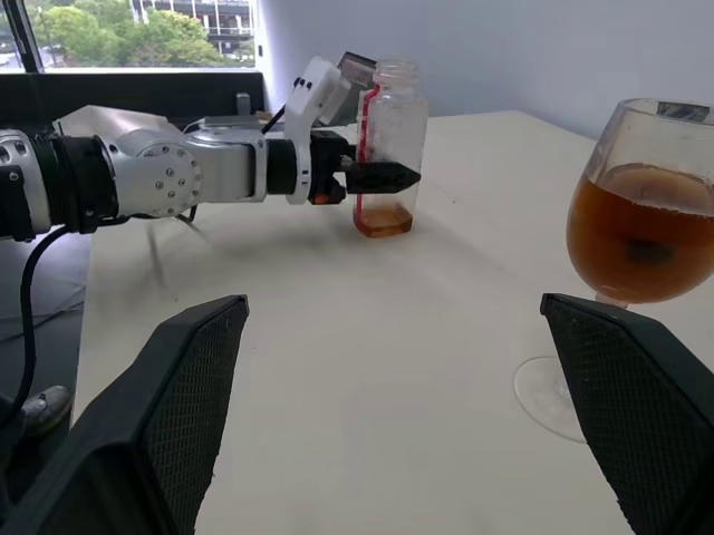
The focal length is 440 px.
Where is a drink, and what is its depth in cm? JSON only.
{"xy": [640, 225], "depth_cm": 19.1}
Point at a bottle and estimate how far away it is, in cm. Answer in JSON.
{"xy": [393, 108], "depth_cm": 37.8}
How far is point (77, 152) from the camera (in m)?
0.291
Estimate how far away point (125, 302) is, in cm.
35.8
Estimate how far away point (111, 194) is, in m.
0.304
